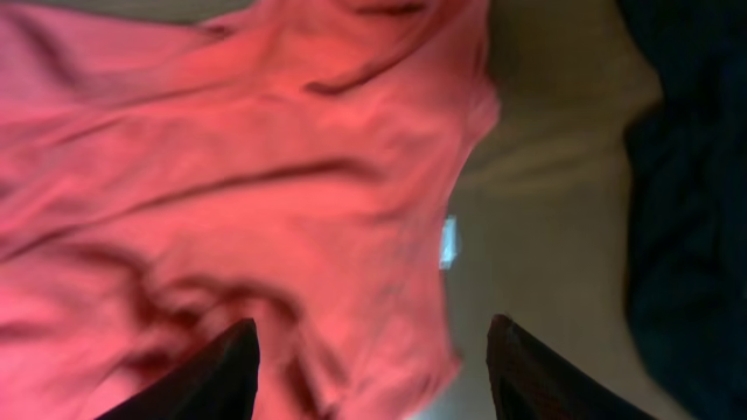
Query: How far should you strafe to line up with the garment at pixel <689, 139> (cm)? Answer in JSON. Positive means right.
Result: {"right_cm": 21.1}
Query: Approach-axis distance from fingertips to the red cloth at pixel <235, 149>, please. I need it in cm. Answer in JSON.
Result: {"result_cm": 21.0}
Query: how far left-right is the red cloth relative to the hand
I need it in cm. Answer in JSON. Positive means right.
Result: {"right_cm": -10.5}
